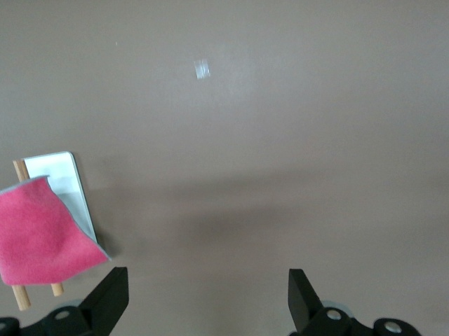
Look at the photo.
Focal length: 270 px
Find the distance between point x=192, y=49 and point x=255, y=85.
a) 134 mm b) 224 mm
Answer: a
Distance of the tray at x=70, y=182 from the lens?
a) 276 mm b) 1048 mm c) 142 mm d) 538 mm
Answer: d
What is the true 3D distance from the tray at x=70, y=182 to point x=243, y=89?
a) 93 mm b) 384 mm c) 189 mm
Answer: b
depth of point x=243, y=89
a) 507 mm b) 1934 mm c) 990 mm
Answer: a
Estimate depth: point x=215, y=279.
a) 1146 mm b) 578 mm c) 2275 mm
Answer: b
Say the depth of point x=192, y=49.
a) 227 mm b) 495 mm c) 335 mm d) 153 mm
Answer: b
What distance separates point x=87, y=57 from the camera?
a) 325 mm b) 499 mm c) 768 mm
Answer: b
